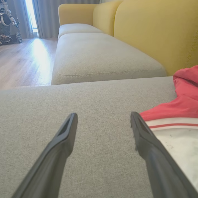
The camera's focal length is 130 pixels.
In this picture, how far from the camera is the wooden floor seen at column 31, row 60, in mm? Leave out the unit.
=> 1853
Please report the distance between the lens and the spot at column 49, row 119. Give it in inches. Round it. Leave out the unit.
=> 10
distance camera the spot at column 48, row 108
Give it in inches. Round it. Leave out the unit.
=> 12
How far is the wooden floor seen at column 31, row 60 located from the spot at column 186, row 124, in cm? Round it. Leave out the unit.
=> 203
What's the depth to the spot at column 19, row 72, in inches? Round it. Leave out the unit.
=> 59
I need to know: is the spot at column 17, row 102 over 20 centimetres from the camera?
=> yep
